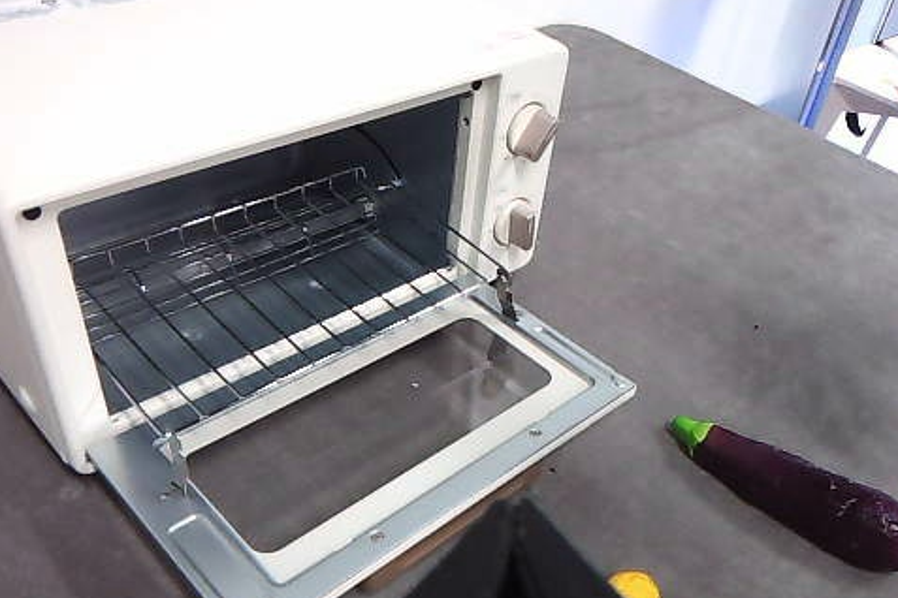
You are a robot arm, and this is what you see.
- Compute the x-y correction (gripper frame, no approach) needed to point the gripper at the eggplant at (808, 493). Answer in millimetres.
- Right: 183 mm and down: 194 mm.
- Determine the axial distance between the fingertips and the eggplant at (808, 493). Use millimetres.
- 362 mm.
